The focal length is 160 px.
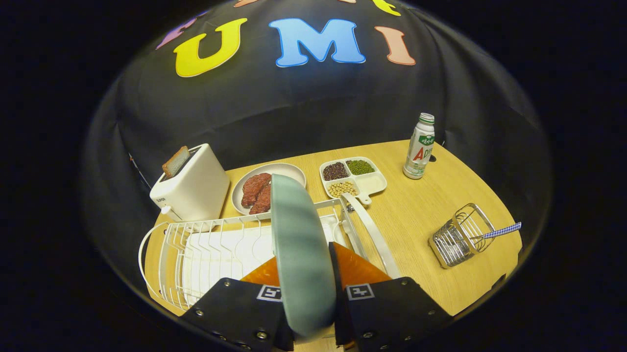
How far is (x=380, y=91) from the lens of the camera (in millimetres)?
550

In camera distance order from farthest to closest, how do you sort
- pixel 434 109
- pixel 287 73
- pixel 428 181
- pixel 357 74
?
pixel 434 109, pixel 357 74, pixel 287 73, pixel 428 181

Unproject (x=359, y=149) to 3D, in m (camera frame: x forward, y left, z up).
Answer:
(0.561, -0.150, 0.136)

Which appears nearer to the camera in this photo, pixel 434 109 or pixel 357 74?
pixel 357 74

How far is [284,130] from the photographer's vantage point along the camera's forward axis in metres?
0.575

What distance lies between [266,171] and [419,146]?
43.3 cm

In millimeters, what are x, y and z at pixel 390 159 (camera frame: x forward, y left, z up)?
(489, -239, 86)

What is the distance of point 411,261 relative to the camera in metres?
0.218

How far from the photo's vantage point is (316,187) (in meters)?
0.415

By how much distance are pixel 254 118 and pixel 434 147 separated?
2.407 feet

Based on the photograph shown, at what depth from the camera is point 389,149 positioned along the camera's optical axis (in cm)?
54.5

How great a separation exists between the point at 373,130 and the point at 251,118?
20.56 inches

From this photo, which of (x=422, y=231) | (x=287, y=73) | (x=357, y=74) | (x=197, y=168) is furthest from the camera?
(x=357, y=74)

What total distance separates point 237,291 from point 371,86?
0.759 meters

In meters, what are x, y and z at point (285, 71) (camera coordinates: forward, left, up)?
(0.429, 0.114, 0.452)

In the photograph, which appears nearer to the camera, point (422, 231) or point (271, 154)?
point (422, 231)

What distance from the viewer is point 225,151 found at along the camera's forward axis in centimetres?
55.4

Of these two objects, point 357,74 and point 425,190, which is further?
point 357,74

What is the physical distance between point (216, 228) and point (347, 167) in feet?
1.268

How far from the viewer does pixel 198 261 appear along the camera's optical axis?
0.231 m

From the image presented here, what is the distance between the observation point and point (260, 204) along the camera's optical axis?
1.127 ft

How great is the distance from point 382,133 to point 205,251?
0.828m

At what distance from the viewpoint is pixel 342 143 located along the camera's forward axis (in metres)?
0.677
